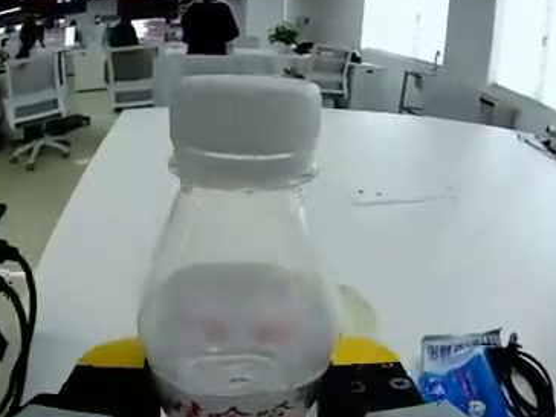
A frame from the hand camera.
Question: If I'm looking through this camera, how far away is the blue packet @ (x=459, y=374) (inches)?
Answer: 7.2

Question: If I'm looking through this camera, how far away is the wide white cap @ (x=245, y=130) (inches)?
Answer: 2.2

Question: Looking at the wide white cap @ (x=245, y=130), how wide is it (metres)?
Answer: 0.020

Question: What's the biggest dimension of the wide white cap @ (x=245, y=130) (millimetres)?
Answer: 29

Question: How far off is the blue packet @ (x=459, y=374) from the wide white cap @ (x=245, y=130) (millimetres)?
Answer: 267

